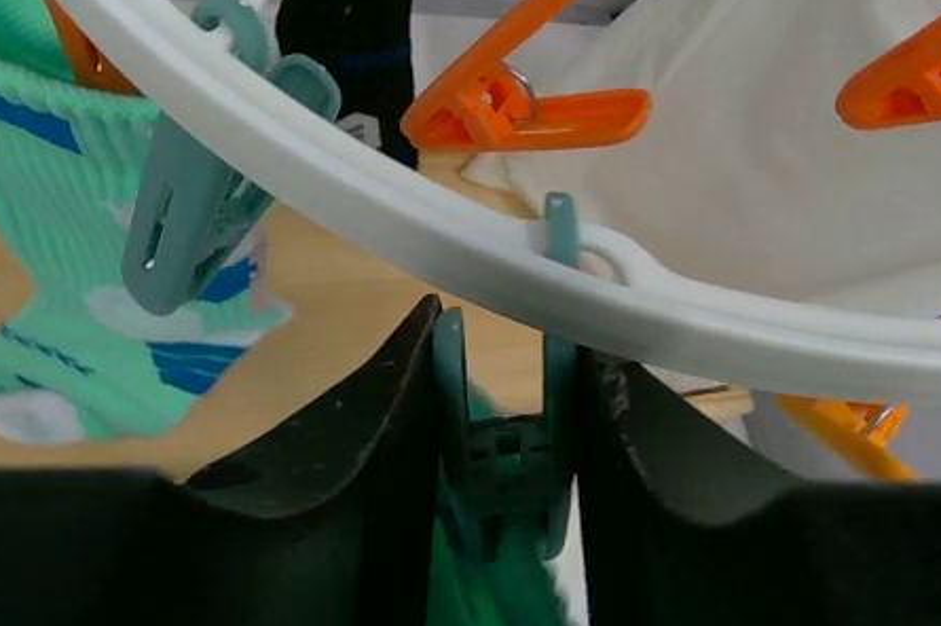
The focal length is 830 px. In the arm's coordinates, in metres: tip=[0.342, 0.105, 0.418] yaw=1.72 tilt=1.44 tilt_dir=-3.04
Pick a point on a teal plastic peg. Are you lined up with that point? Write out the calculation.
Teal plastic peg: pixel (197, 206)
Where the gripper would land if lowered vertically: (263, 582)
Gap right in the picture ≈ -0.055 m
Gap up in the picture ≈ 0.011 m
Picture right, in the arm's axes = (cos(yaw), sin(yaw)) = (cos(1.72), sin(1.72)) = (-0.149, 0.989)
Picture up, in the arm's axes = (-sin(yaw), cos(yaw)) = (-0.989, -0.149)
Move = gap right × picture right + gap up × picture up = -0.055 × (-0.149, 0.989) + 0.011 × (-0.989, -0.149) = (-0.003, -0.056) m
Target = tip + move = (0.342, 0.105) + (-0.003, -0.056) = (0.339, 0.049) m
Length of the move = √((-0.003)² + (-0.056)²) = 0.056 m
Lined up (within 0.02 m)? 0.056 ≥ 0.02, so no
